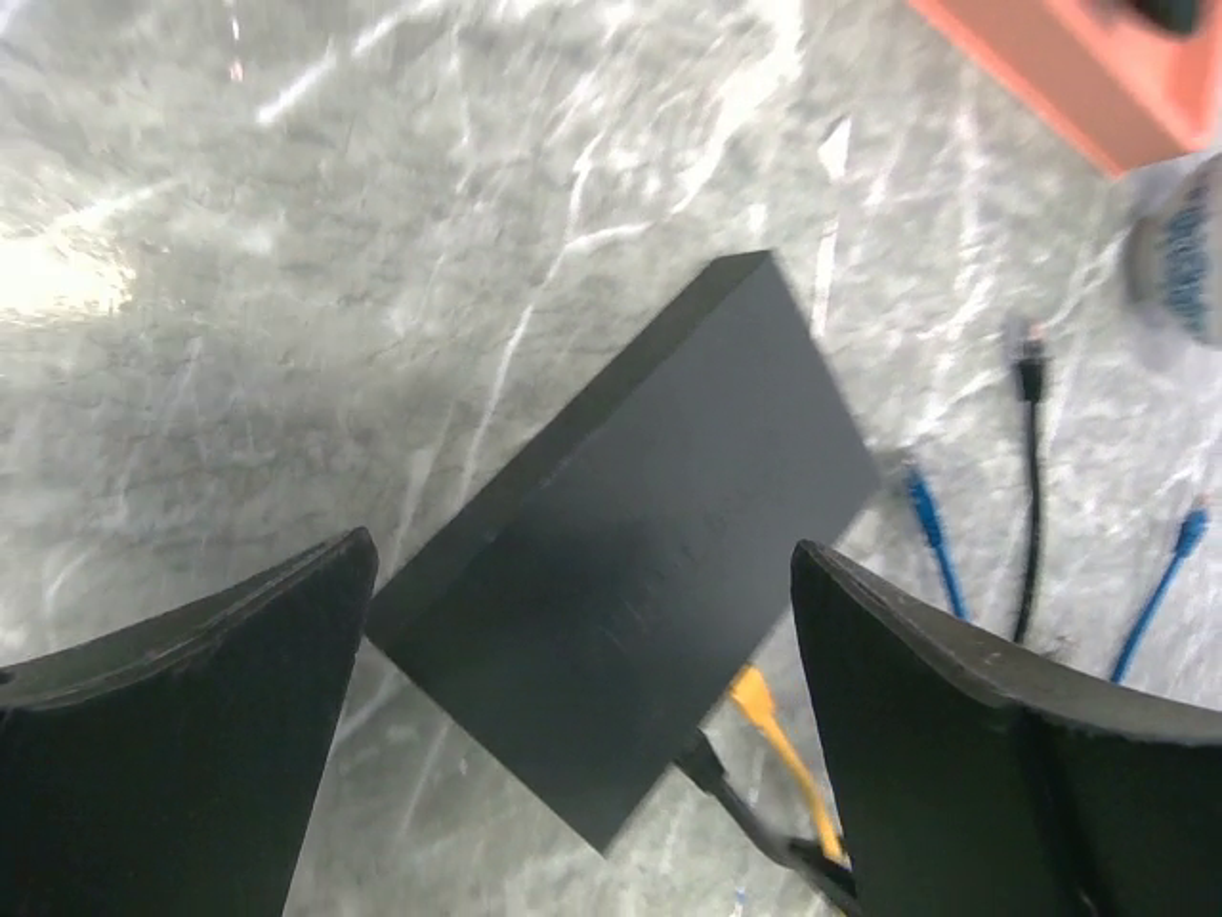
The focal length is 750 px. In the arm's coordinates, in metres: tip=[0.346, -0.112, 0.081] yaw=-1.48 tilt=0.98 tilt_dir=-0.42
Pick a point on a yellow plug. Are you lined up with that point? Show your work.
Yellow plug: pixel (753, 698)
Going straight down, the gripper lands at: (480, 524)
Error right in the image ≈ 0.104 m
Error up in the image ≈ -0.069 m
Image right, in the arm's axes = (cos(yaw), sin(yaw)) = (cos(-1.48), sin(-1.48)) = (0.091, -0.996)
Image up, in the arm's axes = (-sin(yaw), cos(yaw)) = (0.996, 0.091)
Move = error right × image right + error up × image up = 0.104 × (0.091, -0.996) + (-0.069) × (0.996, 0.091) = (-0.059, -0.110) m
Target = tip + move = (0.346, -0.112) + (-0.059, -0.110) = (0.287, -0.222) m
Length of the move = √((-0.059)² + (-0.110)²) = 0.125 m
Lined up (within 0.02 m)? 0.125 ≥ 0.02, so no
